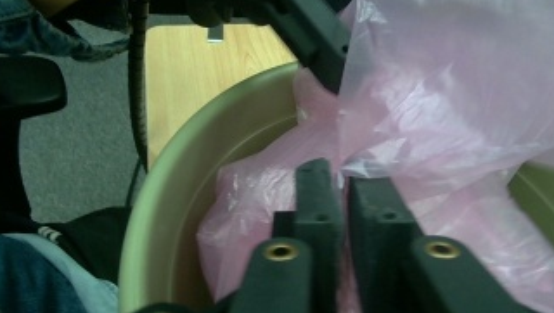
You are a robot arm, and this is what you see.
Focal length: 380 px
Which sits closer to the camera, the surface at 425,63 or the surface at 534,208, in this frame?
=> surface at 425,63
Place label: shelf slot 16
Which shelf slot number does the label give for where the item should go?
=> The label gives shelf slot 16.
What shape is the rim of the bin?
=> The rim is curved and looks round.
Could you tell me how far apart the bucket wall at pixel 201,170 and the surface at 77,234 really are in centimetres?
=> 30.3
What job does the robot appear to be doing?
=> Handling a plastic bag in a bin
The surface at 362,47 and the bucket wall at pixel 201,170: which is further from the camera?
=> bucket wall at pixel 201,170
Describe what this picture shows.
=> Dark gripper parts are at a thin, translucent pink plastic bag in a rounded greenish-tan bin, with a light wooden surface and grey carpet behind.
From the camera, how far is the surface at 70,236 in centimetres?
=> 40.1
